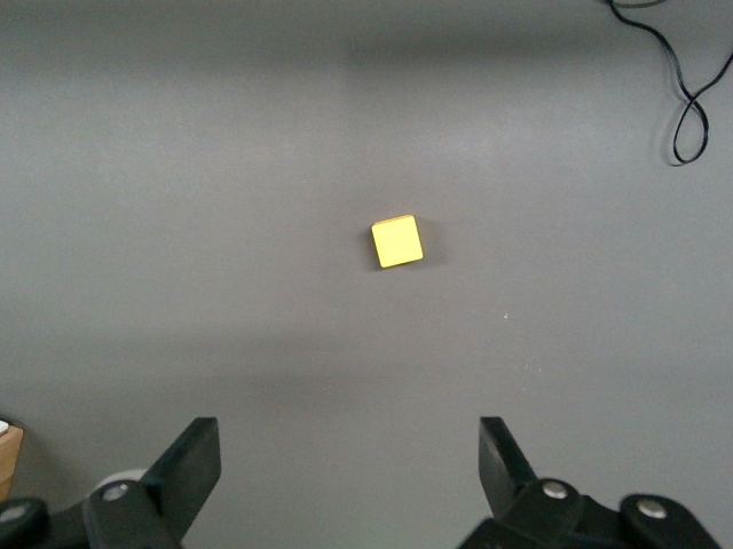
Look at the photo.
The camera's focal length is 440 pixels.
- Need depth of pixel (551, 169) from the camera. (Unit: centimeters) Tell me briefly.
- I'd estimate 53.7 cm.
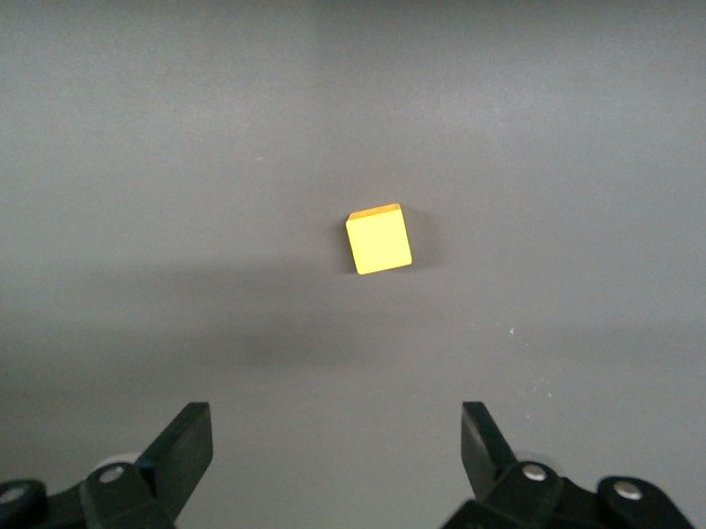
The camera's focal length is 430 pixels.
- Need depth of pixel (542, 150) from the camera. (Unit: centimeters) Tell me briefly.
- I'd estimate 39.7 cm.
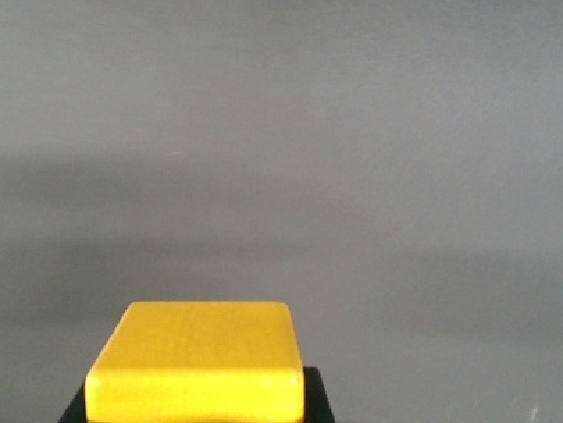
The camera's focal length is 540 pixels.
- Need depth of pixel (100, 266) from the camera. (Unit: centimeters) Tell me briefly.
- I'd estimate 35.0 cm.
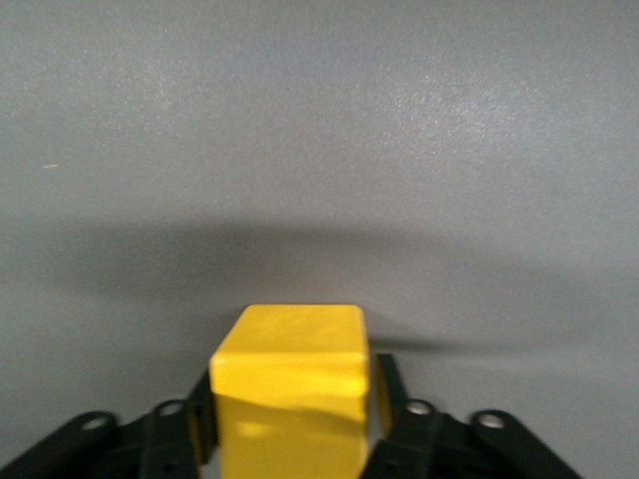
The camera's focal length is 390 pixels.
- Need depth of pixel (350, 27) from the camera. (Unit: centimeters) Tell me briefly.
- I'd estimate 15.1 cm.
